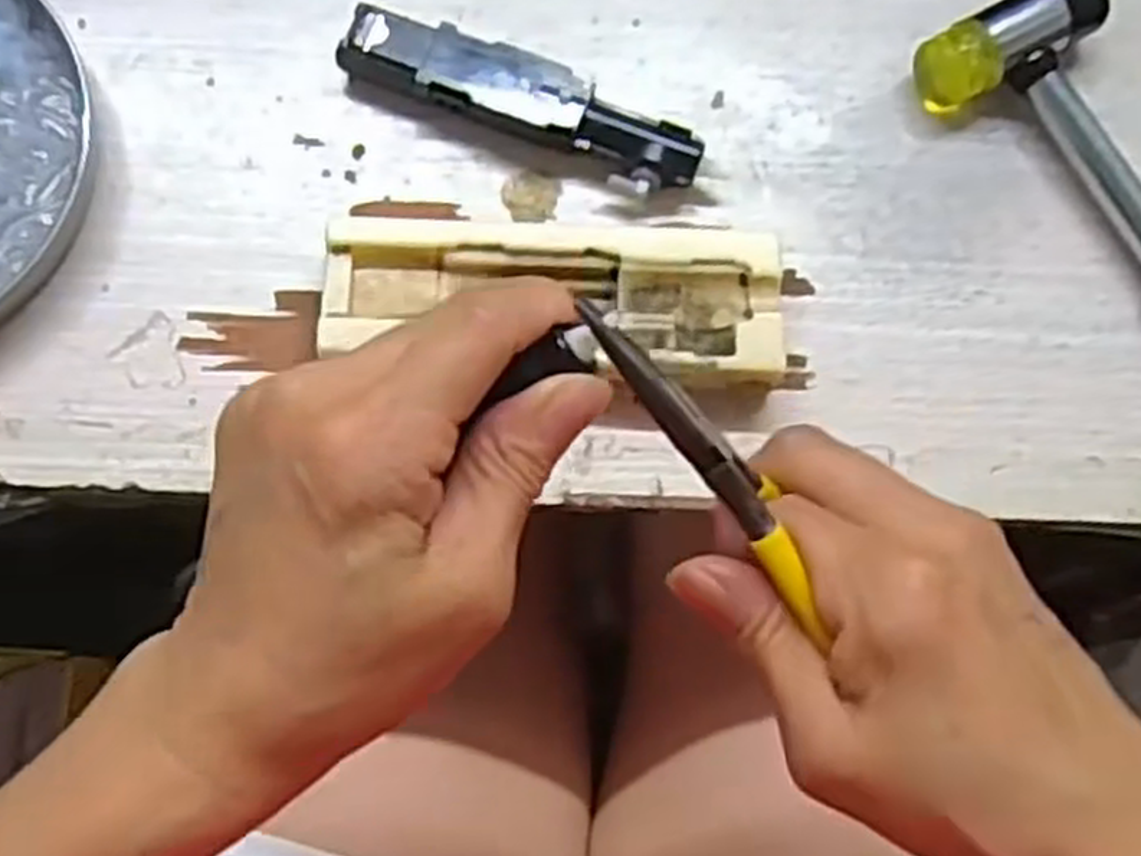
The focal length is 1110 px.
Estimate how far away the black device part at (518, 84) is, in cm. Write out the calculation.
Edge pixels: (347, 30), (701, 160)
True size ~ 12.2 cm
Size in the image = sqrt((701 - 347)**2 + (160 - 30)**2) = 377 px
Depth = focal length * true size / size in the image = 1110 * 12.2 / 377 = 35.9 cm
